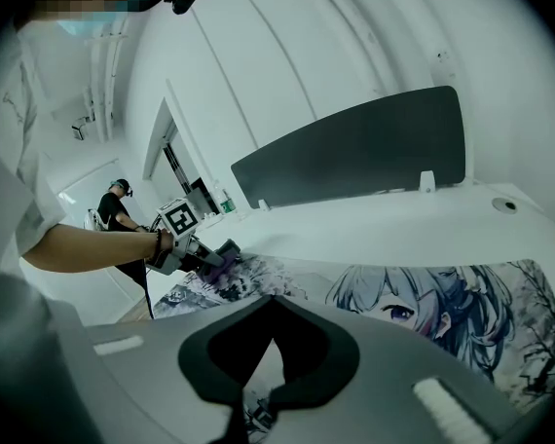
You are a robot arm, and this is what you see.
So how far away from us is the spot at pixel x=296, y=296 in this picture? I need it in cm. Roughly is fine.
About 22 cm
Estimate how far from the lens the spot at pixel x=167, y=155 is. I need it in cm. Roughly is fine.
About 140 cm
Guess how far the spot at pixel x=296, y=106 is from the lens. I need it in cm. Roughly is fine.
About 47 cm
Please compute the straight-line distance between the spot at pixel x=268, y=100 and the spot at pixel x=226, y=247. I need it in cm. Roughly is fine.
About 58 cm
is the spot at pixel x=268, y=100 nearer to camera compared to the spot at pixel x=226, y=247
No
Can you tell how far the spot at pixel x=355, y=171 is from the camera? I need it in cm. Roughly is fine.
About 39 cm
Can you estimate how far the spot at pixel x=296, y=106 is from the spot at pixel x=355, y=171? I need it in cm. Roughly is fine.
About 33 cm
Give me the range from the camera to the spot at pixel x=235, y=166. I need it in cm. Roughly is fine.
About 62 cm
